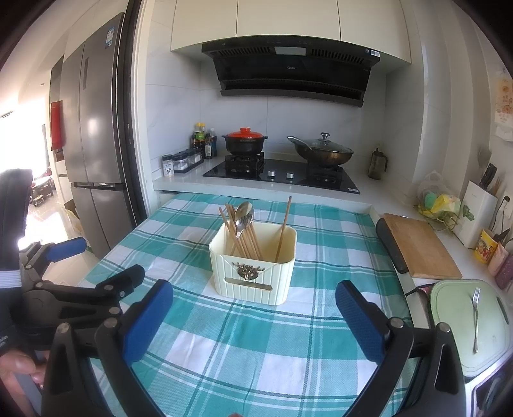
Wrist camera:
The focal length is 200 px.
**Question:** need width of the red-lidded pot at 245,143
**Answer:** Around 20.3 centimetres across.

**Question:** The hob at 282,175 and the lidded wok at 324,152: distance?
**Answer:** ~23.6 centimetres

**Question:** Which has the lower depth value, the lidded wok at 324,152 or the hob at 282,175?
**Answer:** The lidded wok is the nearer one.

